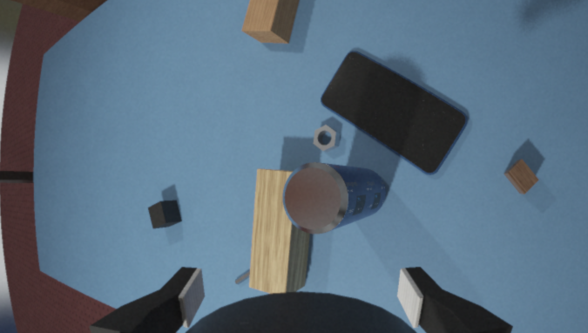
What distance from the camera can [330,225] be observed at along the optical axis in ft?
0.771

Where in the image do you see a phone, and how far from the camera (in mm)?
(395,112), 338 mm

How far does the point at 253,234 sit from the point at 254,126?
0.142 metres

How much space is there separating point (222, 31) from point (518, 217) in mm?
455

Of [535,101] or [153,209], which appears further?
[153,209]

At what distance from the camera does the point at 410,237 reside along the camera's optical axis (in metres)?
0.333

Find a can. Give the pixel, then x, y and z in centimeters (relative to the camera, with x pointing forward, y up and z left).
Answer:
[331,196], at (23.4, -2.1, -2.6)

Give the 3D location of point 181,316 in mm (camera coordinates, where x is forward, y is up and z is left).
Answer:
(109, -54, 41)

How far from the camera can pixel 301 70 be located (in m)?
0.401

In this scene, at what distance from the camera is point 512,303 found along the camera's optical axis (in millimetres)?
275

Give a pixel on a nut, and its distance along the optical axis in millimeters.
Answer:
[320,135], 377 millimeters

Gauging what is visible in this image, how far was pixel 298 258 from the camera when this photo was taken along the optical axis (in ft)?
1.198

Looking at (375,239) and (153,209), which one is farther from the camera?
(153,209)

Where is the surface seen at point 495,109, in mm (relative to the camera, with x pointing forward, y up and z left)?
(295, 59, -204)

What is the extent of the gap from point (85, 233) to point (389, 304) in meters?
0.646

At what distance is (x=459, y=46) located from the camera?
313mm

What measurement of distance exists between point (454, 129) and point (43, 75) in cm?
112.6

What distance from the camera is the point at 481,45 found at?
30.2cm

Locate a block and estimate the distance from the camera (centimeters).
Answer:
(275, 239), 35.2 centimeters

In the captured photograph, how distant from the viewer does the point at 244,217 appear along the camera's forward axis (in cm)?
43.2

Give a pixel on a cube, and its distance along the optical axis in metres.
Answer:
(165, 214), 0.463 metres
